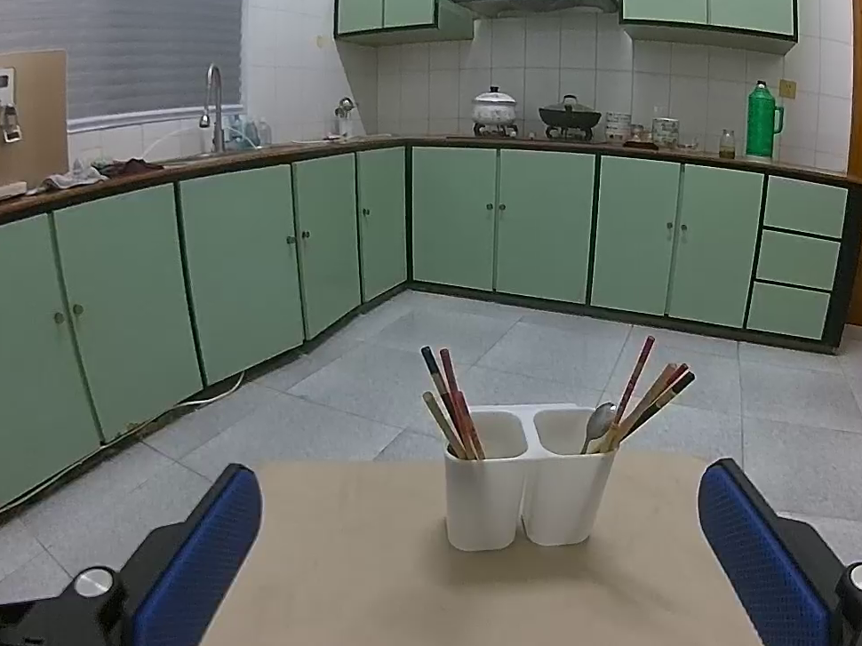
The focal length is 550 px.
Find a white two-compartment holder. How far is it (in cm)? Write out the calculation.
Position in the image: (530, 475)
Endpoints: (446, 479), (608, 474)
Size in the image = sqrt((608 - 446)**2 + (479 - 474)**2) = 162 px
Actual size ~ 13.9 cm
Depth = focal length * actual size / size in the image = 550 * 13.9 / 162 = 47.2 cm
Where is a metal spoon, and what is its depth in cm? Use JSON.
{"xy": [610, 416], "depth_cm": 47.7}
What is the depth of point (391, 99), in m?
3.067
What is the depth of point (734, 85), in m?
2.315
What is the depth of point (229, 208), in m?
1.615
